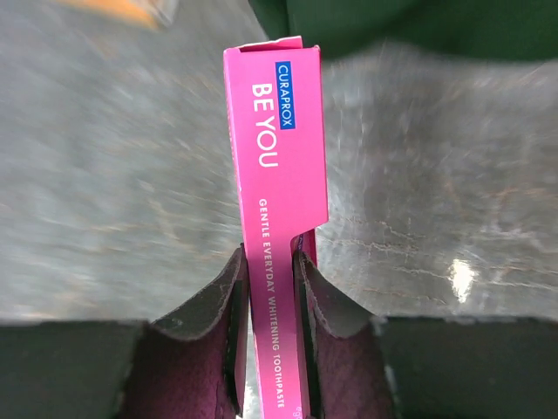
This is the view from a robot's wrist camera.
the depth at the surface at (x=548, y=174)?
The surface at (x=548, y=174) sits about 196 millimetres away.
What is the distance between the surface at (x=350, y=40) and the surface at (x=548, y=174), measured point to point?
Approximately 140 millimetres.
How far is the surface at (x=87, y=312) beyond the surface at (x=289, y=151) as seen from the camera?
Roughly 243 millimetres.
